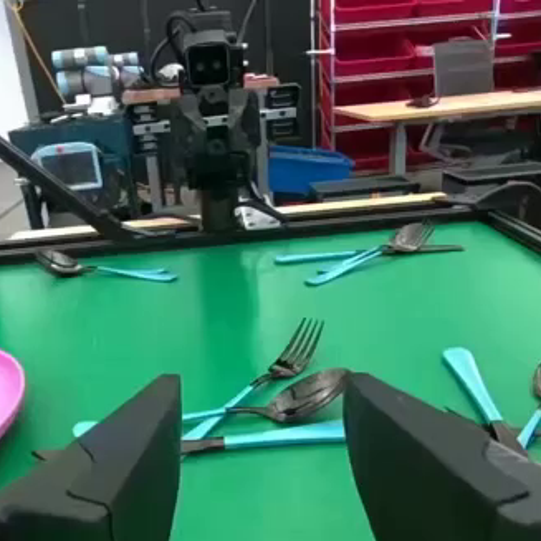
Swinging the camera left or right: which one points it more away from the blue handle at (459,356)? Answer: left
From the camera's view, to which side is the gripper displaced from the blue handle, right or left? Answer: left
